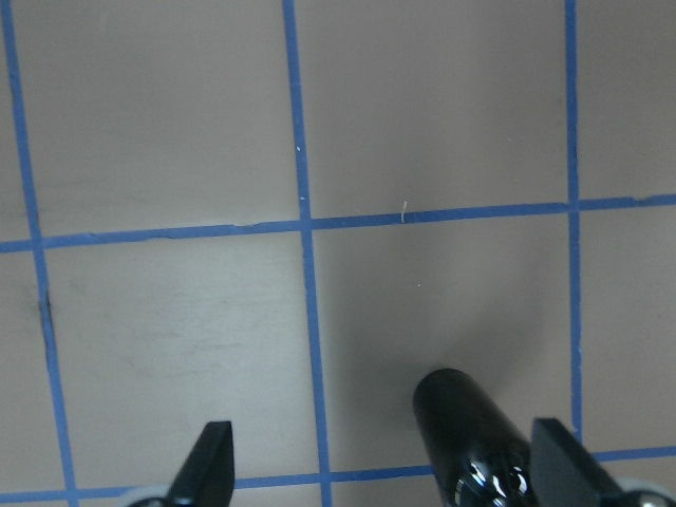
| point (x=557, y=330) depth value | 45.0cm |
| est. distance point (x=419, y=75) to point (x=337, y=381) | 28.4cm |
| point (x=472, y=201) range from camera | 43.6cm |
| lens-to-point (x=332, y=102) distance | 42.6cm |
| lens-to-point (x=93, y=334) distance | 44.5cm |
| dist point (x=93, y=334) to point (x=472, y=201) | 36.4cm |
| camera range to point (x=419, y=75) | 42.4cm |
